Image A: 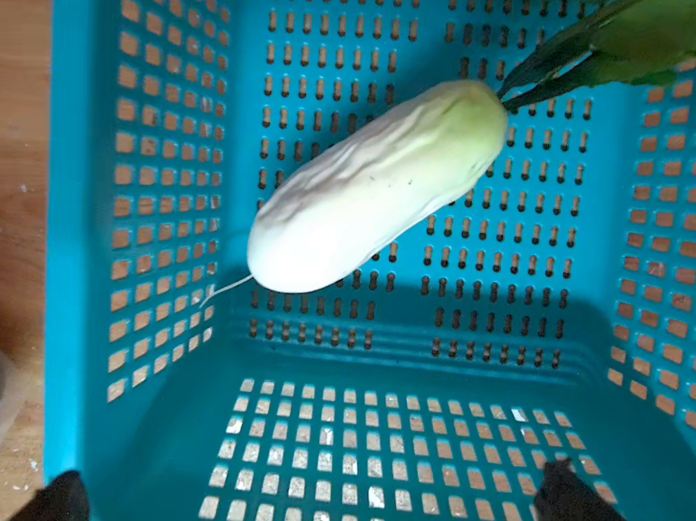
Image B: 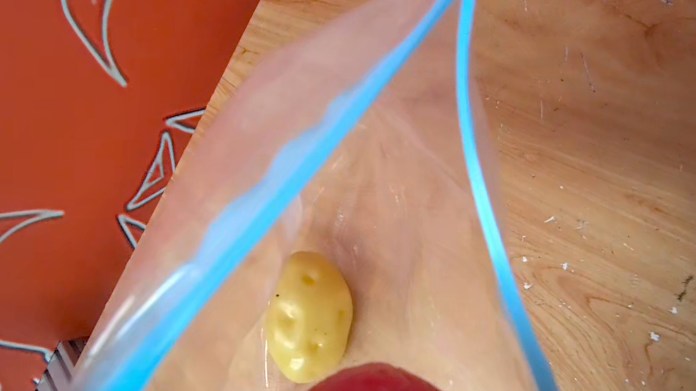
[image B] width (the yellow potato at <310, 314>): 69 mm.
